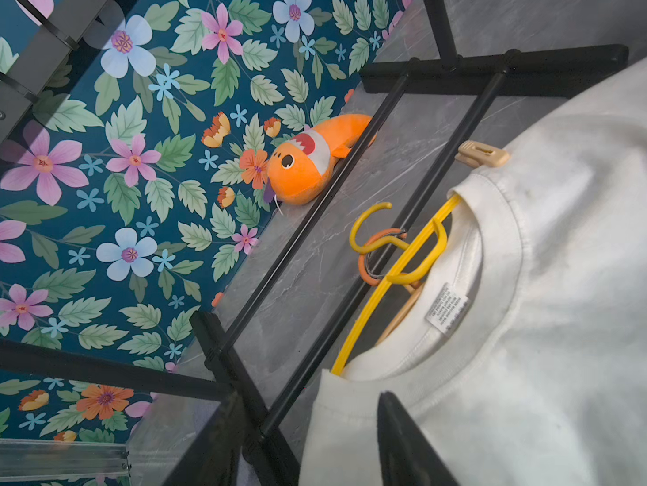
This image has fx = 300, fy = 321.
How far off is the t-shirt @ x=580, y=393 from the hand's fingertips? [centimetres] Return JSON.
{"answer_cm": 13.2}
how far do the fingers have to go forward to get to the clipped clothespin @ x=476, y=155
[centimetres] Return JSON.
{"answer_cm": 19.8}
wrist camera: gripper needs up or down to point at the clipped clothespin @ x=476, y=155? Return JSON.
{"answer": "up"}
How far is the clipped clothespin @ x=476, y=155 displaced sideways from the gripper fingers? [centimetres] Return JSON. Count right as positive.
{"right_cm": 14.2}
